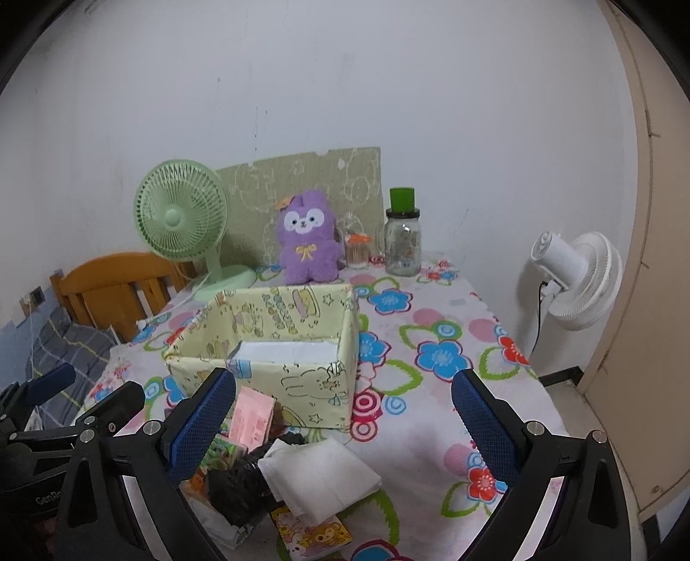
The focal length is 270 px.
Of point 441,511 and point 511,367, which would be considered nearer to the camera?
point 441,511

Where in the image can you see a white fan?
[578, 281]

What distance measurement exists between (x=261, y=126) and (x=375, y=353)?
58.3cm

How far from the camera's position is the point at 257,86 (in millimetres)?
483

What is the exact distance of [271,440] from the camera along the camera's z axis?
0.219 metres

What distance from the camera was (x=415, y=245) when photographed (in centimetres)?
53.9

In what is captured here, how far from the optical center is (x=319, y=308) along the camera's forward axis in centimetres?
35.6

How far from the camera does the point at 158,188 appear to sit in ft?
1.299

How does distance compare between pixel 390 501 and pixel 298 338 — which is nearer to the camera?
pixel 390 501

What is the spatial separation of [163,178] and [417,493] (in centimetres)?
61.4

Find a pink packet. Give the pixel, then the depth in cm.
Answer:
(252,417), 22.1 cm

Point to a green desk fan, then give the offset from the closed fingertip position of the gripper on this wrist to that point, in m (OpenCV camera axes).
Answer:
(183, 220), offset (-0.305, -0.180, 0.300)

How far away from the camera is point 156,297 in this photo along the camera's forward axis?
0.731m

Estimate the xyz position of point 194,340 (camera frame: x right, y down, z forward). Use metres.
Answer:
(-0.181, 0.055, 0.285)

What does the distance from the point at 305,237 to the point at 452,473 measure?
0.502 metres

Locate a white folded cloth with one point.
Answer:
(319, 475)

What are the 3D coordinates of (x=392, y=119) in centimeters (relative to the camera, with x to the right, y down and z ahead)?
(12.0, -42.5, 53.1)

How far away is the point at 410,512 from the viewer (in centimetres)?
16.9

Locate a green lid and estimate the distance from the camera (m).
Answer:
(403,200), 0.504 m

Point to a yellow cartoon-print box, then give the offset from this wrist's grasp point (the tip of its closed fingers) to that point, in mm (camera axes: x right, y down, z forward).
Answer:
(276, 345), offset (-100, 38, 254)

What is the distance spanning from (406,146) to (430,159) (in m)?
0.068

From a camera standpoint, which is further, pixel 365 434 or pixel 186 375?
pixel 365 434

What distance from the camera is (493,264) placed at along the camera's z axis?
699 millimetres
